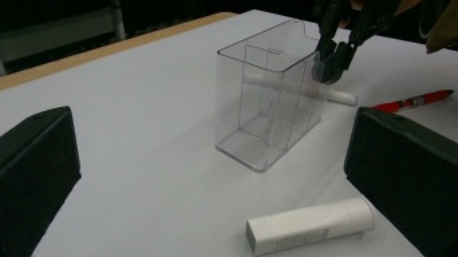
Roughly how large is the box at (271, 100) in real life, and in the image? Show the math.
Actual size ~ 13.7 cm
Opposite edges: (271, 28), (271, 165)
Size in the image = 165 - 28 = 137 px
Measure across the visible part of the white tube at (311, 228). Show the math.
Actual size ~ 2.3 cm
Opposite edges: (308, 208), (314, 241)
Size in the image = sqrt((314 - 308)**2 + (241 - 208)**2) = 34 px
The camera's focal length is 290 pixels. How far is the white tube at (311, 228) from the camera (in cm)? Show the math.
Depth = focal length * actual size / size in the image = 290 * 2.3 / 34 = 19.6 cm
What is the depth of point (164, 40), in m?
0.563
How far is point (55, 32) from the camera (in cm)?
176.3
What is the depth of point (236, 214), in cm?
23.5
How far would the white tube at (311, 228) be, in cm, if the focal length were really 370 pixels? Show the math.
Depth = focal length * actual size / size in the image = 370 * 2.3 / 34 = 25.0 cm
